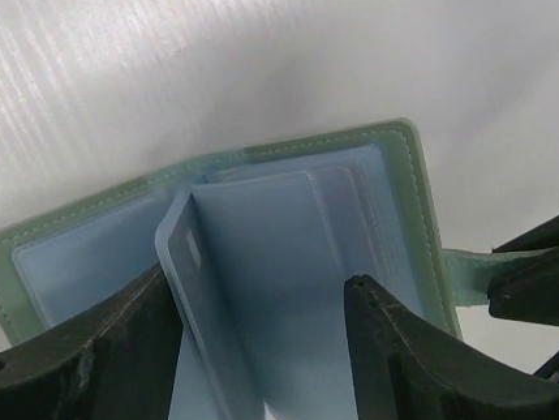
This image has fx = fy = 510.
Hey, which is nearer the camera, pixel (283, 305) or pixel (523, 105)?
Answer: pixel (283, 305)
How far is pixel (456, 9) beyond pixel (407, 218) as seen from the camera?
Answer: 82 millimetres
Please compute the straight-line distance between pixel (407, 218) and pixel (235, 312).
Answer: 71 millimetres
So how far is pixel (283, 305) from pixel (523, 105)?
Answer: 171 millimetres
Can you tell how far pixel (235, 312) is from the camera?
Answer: 180 millimetres
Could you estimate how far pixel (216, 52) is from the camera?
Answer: 183 millimetres
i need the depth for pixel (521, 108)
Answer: 255 millimetres
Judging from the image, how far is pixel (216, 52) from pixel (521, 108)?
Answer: 162 millimetres
